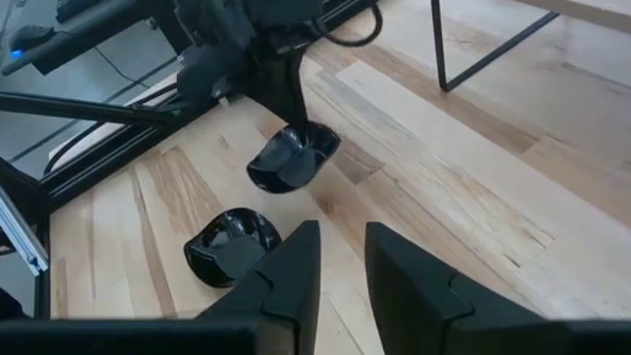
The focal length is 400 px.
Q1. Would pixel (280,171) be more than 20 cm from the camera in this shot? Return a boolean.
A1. true

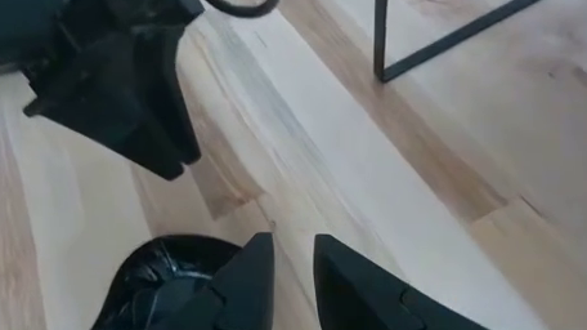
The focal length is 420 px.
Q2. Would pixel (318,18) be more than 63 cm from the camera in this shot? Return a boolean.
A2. false

